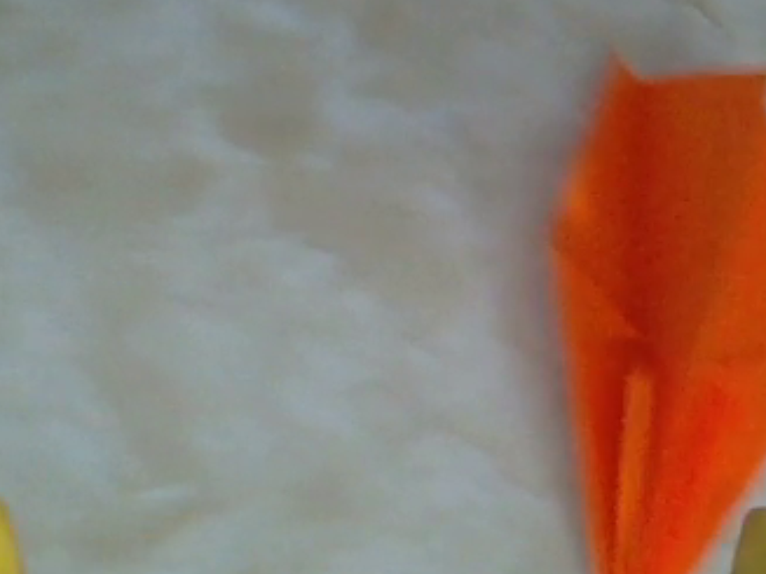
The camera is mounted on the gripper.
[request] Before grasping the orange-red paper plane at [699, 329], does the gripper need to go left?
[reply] no
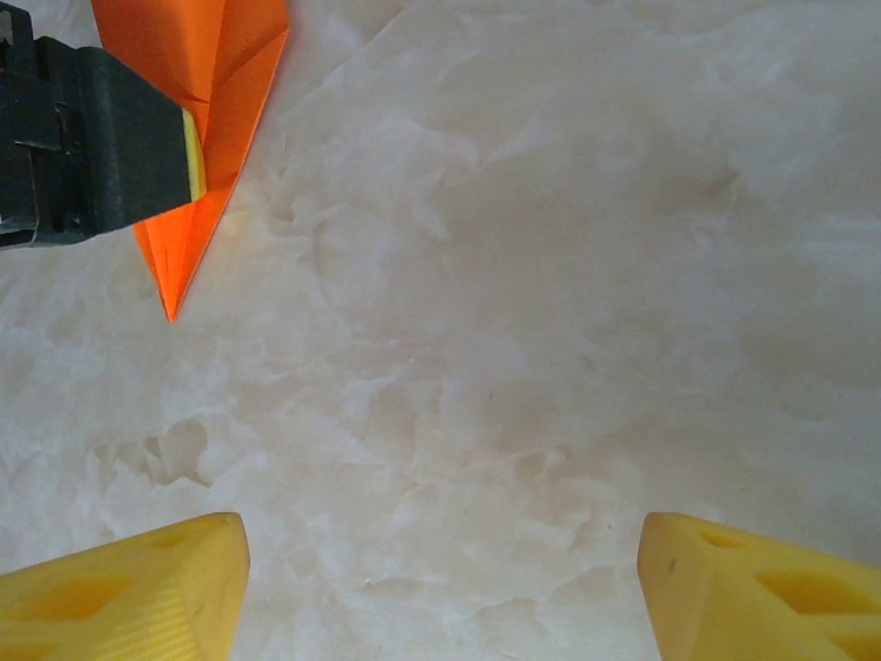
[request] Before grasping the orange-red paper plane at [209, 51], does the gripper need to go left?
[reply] yes
